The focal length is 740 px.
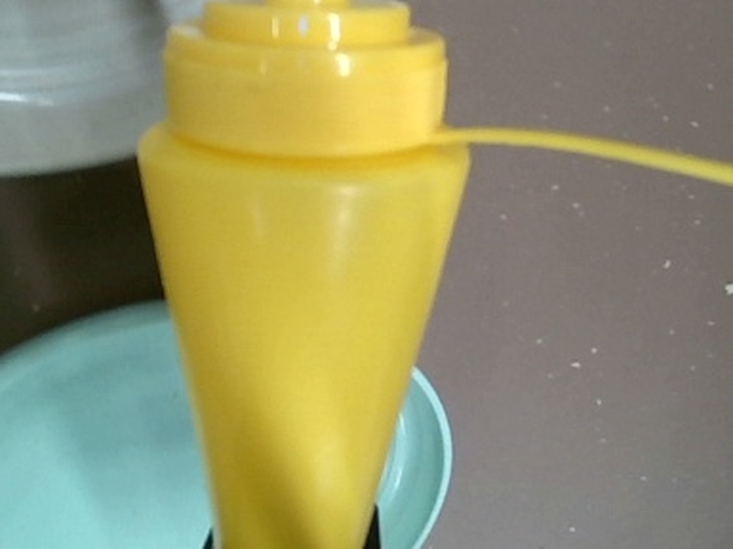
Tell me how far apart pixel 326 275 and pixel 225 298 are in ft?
0.047

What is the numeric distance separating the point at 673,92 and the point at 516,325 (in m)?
0.103

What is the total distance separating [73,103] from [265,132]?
0.096m

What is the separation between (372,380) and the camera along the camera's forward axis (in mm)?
112

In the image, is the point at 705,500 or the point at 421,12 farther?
the point at 705,500

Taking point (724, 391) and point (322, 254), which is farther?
point (724, 391)

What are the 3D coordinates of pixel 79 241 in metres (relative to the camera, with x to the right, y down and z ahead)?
(-0.081, -0.009, 0.204)

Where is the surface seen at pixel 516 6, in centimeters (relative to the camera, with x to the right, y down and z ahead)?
(4.5, -8.0, 22.1)

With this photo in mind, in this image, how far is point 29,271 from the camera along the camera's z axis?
204 millimetres

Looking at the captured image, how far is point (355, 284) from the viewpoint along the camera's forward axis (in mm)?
102

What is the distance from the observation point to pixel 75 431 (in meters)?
0.235

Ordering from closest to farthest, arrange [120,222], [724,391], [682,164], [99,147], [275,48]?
[275,48] → [99,147] → [120,222] → [682,164] → [724,391]

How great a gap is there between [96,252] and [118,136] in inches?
1.98

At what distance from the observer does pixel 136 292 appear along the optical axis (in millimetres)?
221

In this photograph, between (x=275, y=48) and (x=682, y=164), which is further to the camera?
(x=682, y=164)

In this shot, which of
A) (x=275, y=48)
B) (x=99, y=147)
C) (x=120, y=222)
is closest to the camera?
(x=275, y=48)

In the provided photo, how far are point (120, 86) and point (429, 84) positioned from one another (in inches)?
3.47

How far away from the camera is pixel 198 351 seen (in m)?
0.108

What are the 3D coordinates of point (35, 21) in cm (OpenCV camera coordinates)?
(-7.6, -5.8, 16.7)

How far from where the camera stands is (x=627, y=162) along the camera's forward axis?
0.272 meters

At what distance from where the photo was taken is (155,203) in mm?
103

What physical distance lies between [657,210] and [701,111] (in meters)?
0.041

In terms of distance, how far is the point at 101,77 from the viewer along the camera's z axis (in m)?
0.173
